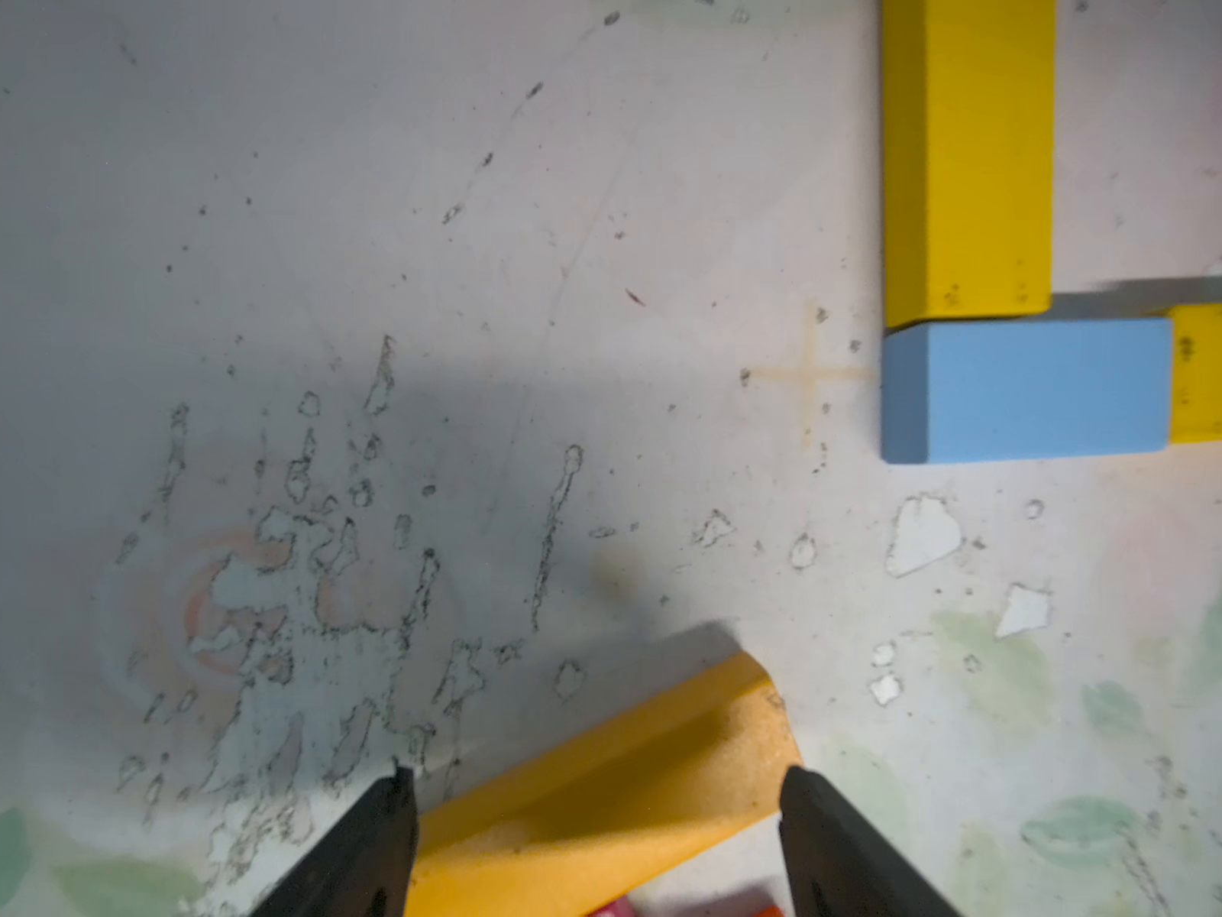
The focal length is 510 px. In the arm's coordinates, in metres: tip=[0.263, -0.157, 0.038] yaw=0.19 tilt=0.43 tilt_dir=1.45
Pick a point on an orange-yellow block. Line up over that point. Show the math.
Orange-yellow block: at (619, 793)
Spot straight below the gripper: (583, 707)
Gap right in the image ~ 0.007 m
Gap up in the image ~ -0.013 m
Image right, in the arm's axes = (cos(yaw), sin(yaw)) = (cos(0.19), sin(0.19)) = (0.982, 0.189)
Image up, in the arm's axes = (-sin(yaw), cos(yaw)) = (-0.189, 0.982)
Move = gap right * image right + gap up * image up = 0.007 * (0.982, 0.189) + (-0.013) * (-0.189, 0.982) = (0.009, -0.011) m
New position = tip + move = (0.263, -0.157) + (0.009, -0.011) = (0.272, -0.168) m
Length of the move = sqrt(0.009**2 + (-0.011)**2) = 0.014 m
Lined up before moving (within 0.02 m)? 0.014 < 0.02, so yes
